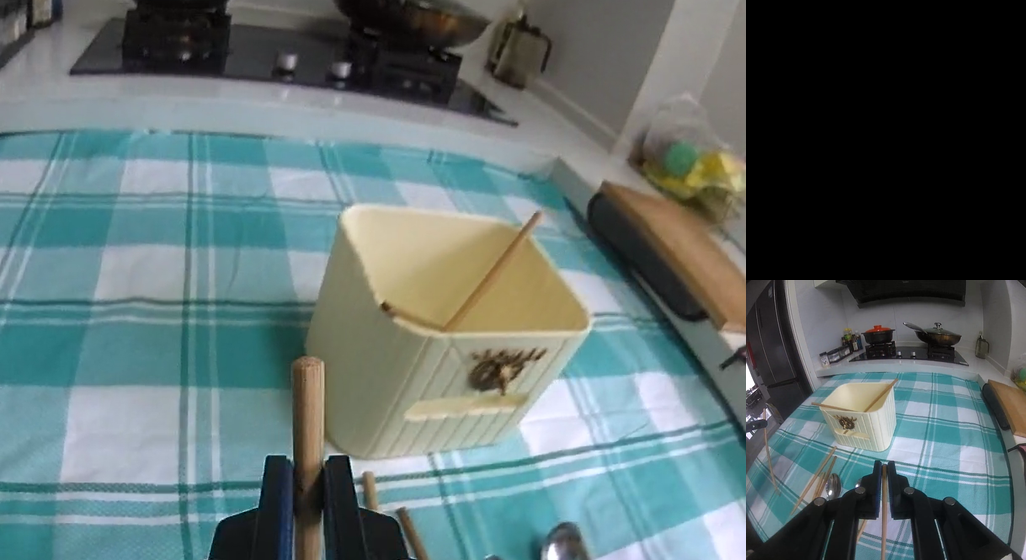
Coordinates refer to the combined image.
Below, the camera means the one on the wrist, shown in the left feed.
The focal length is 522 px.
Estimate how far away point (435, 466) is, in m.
0.357
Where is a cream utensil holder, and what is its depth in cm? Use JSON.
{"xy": [441, 389], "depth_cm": 30.4}
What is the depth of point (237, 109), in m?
0.639
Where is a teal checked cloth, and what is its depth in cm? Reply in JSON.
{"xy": [72, 372], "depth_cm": 35.0}
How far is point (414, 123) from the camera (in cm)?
70.1
